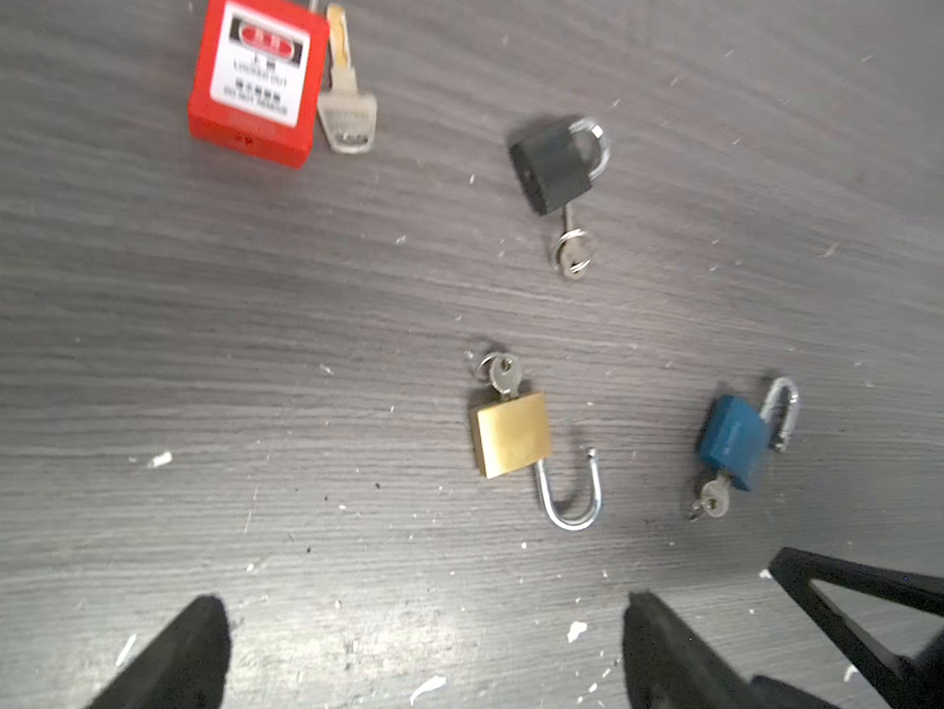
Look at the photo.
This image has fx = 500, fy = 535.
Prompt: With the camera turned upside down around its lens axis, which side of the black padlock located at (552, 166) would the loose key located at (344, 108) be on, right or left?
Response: Right.

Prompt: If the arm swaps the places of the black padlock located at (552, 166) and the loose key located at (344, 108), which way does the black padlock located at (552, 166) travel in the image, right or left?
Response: Left.

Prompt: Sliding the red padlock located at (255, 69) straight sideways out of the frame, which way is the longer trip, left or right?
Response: Right.

